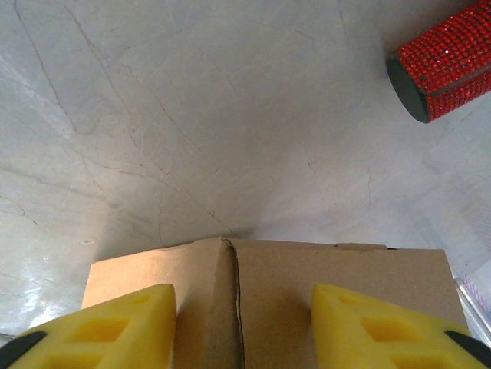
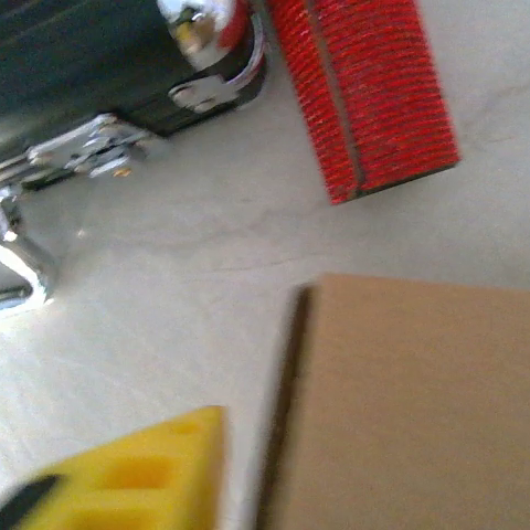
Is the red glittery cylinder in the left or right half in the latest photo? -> right
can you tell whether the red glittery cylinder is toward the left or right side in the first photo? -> right
